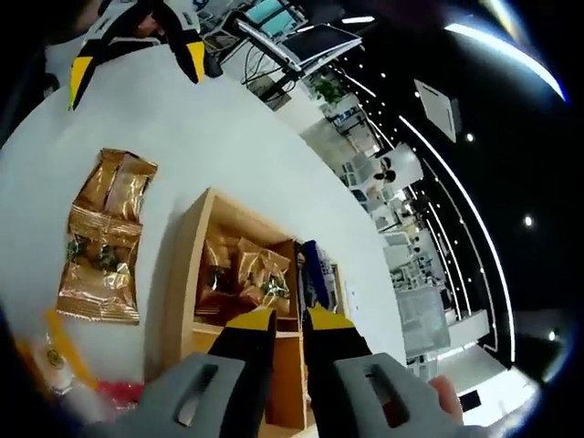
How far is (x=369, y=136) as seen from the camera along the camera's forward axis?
14.480ft

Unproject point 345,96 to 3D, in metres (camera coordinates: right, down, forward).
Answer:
(1.534, -3.500, 4.361)

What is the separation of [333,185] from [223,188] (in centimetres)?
47.3

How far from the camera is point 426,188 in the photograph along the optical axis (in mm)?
4198

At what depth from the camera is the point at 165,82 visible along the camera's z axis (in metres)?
0.191

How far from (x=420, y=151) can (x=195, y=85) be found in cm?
556.3

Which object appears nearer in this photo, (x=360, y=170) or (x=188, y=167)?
(x=188, y=167)

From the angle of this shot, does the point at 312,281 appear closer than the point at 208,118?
Yes

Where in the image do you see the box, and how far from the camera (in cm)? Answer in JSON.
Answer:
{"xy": [178, 301], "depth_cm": 9.5}

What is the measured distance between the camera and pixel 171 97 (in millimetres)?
194

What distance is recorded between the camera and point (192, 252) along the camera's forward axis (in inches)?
4.19

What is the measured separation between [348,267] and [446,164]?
14.259 feet

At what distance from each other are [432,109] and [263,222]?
365.8 centimetres

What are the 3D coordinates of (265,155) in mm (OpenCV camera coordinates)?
(-45, -123, 340)

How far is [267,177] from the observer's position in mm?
310

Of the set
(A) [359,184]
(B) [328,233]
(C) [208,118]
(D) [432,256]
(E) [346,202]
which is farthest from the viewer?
(D) [432,256]

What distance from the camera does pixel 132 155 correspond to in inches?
4.69

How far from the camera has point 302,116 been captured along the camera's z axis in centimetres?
169.6

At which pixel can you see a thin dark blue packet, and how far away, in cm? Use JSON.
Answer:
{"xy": [310, 269], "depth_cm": 18.0}
